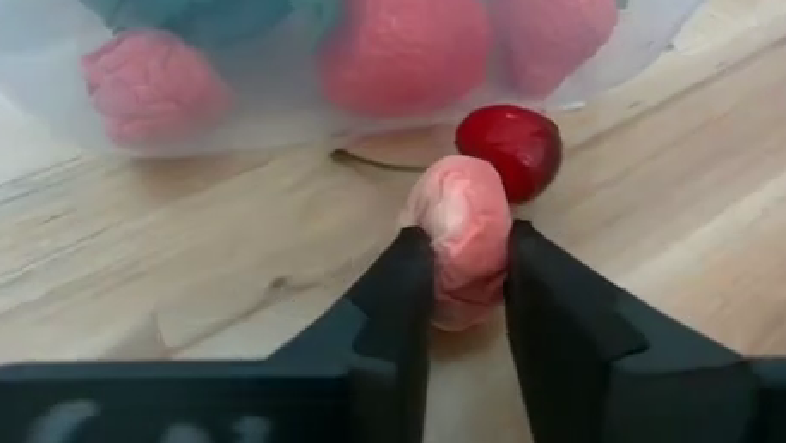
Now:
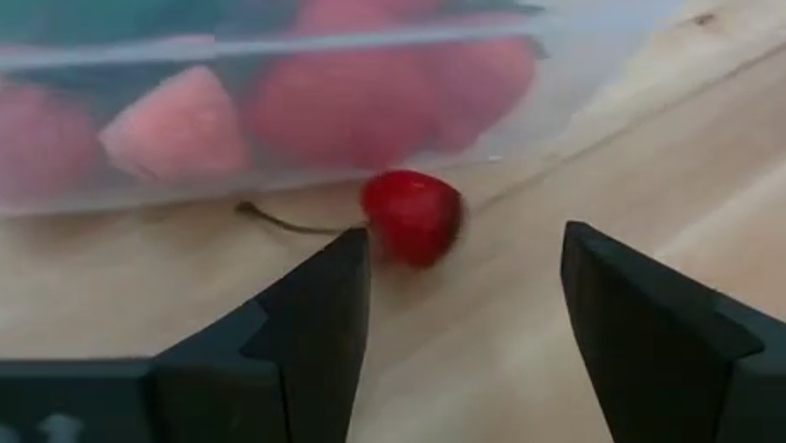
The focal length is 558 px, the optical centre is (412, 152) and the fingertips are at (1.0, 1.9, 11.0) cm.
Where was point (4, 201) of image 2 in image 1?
[134, 144]
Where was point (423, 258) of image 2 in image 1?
[520, 188]
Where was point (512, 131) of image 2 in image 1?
[591, 79]
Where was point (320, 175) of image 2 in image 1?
[406, 122]
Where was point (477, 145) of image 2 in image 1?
[560, 89]
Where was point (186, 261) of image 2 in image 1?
[289, 200]
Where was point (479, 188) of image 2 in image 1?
[568, 130]
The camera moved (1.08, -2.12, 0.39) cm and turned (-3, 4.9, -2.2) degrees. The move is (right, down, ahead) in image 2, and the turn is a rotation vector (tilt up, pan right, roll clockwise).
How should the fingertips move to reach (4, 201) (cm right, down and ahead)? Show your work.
Same point in image 1: (134, 144)
Lens distortion: small
With the camera's turn undone = (134, 144) rotated by (3, -4.9, 2.2) degrees = (72, 101)
Parallax in y = 101 - 201 = -100 px
Pixels from centre = 101 - 152 = -51 px
Depth = (focal length * move down - pixels from centre * move ahead) / parallax = (558 * (-2.12) - (-51) * 0.39) / (-100) = (-1182.96 - (-19.89)) / (-100) = -1163.07 / (-100) = 11.6 cm
Right of the camera = (x - centre x) * depth / focal length = (4 - 412) * 11.6 / 558 = -8.5 cm
Down from the camera = (y - centre y) * depth / focal length = (201 - 152) * 11.6 / 558 = 1.0 cm
From the fingertips = (right, down, depth) - fingertips = (-8.5, 1.0, 11.6) - (1.0, 1.9, 11.0) = (-9.5, -0.9, 0.6) cm
Between the fingers? no
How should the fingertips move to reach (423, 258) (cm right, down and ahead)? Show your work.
Same point in image 1: (520, 188)
Lens distortion: small
With the camera's turn undone = (520, 188) rotated by (3, -4.9, 2.2) degrees = (470, 162)
Parallax in y = 162 - 258 = -96 px
Pixels from centre = 162 - 152 = 10 px
Depth = (focal length * move down - pixels from centre * move ahead) / parallax = (558 * (-2.12) - 10 * 0.39) / (-96) = (-1182.96 - 3.9) / (-96) = -1186.86 / (-96) = 12.4 cm
Right of the camera = (x - centre x) * depth / focal length = (423 - 412) * 12.4 / 558 = 0.2 cm
Down from the camera = (y - centre y) * depth / focal length = (258 - 152) * 12.4 / 558 = 2.4 cm
From the fingertips = (right, down, depth) - fingertips = (0.2, 2.4, 12.4) - (1.0, 1.9, 11.0) = (-0.8, 0.5, 1.4) cm
Between the fingers? maybe
